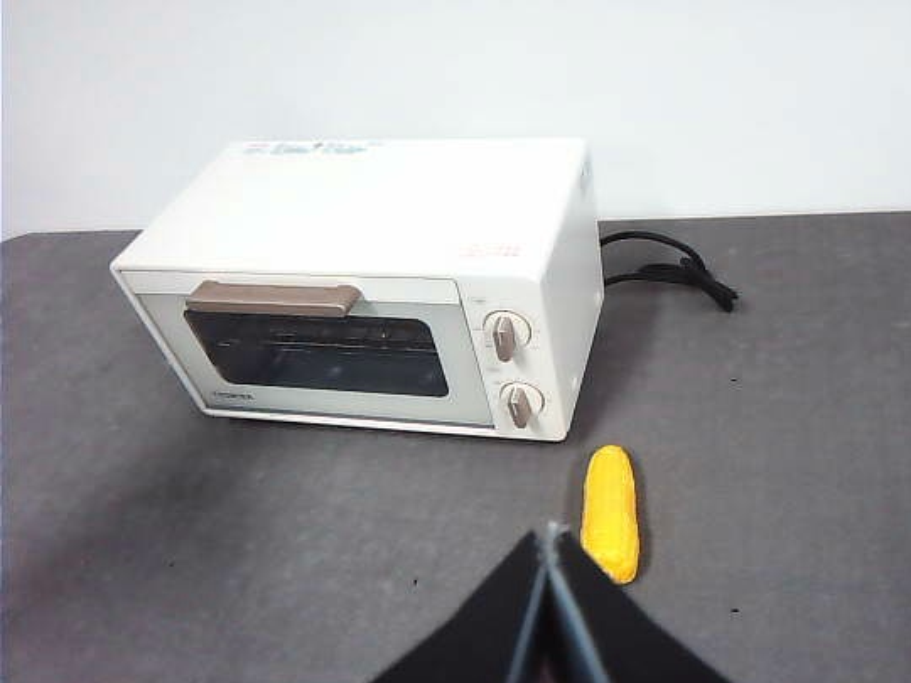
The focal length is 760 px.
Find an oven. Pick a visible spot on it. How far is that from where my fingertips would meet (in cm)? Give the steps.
Where the fingertips would meet: at (552, 548), depth ≈ 13.4 cm
Oven: at (373, 287), depth ≈ 57.1 cm
Forward = object depth - fingertip depth = 57.1 - 13.4 = 43.7 cm
Right of the fingertips ≈ -13.5 cm
Down from the fingertips ≈ -11.2 cm
Straight-line distance = √(forward² + right² + down²) = √(43.7² + (-13.5)² + (-11.2)²) = 47.1 cm
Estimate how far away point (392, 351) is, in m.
0.620
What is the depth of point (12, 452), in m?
0.764
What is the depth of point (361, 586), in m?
0.609
